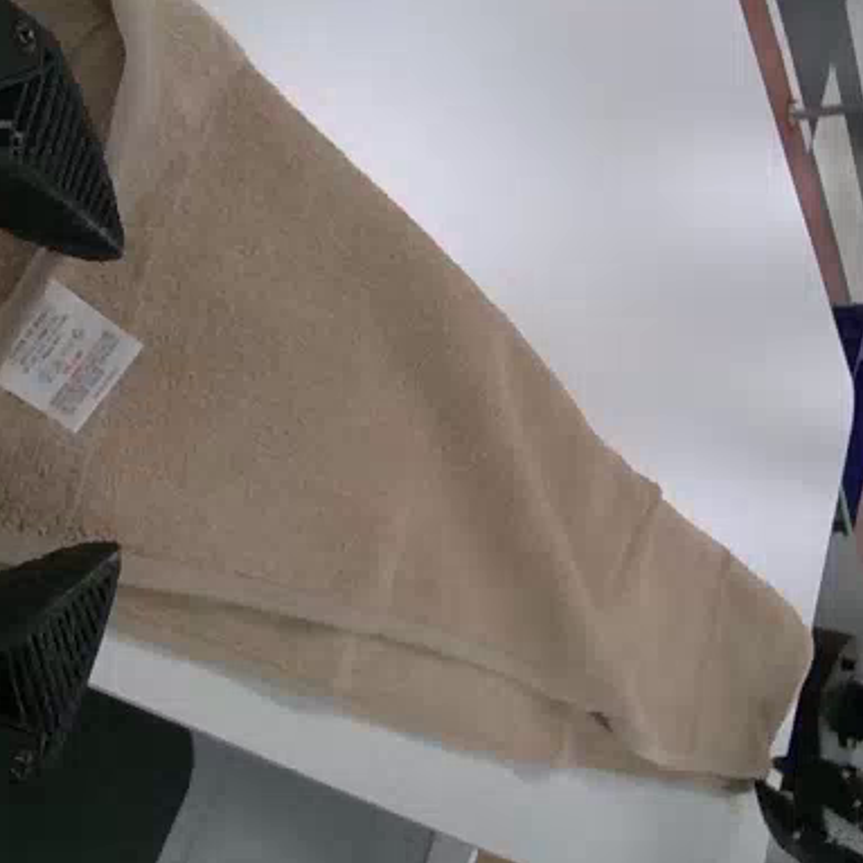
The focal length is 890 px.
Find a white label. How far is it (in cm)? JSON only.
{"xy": [68, 354], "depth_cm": 23.6}
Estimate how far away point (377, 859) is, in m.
1.697
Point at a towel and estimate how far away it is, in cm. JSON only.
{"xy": [375, 386], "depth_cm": 33.8}
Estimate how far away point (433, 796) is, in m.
0.390
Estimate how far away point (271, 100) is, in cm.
27.8
